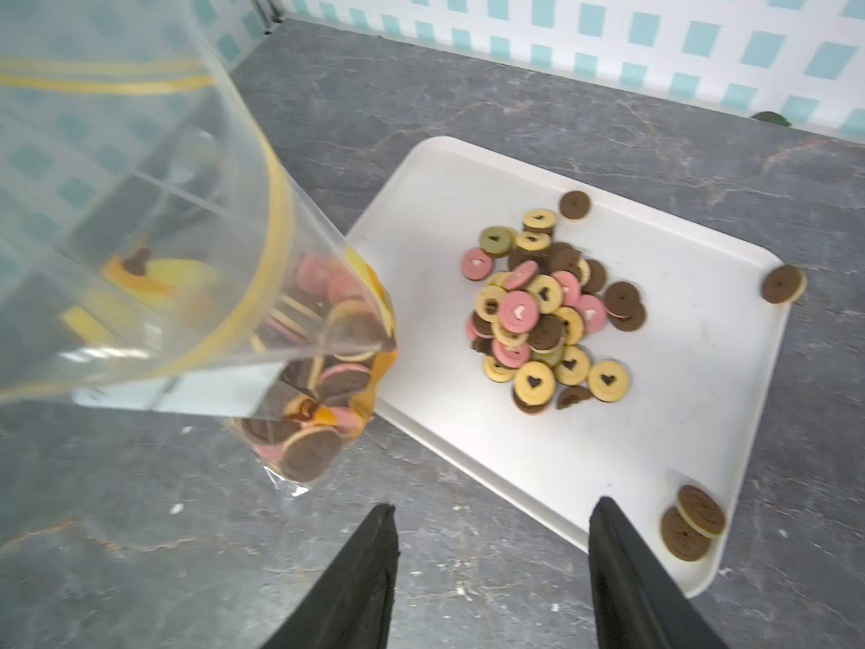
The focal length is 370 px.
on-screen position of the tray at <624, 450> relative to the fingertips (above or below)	Above.
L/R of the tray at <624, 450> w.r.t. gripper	Right.
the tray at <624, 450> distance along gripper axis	0.15 m.
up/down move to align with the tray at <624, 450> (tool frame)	0.12 m down.
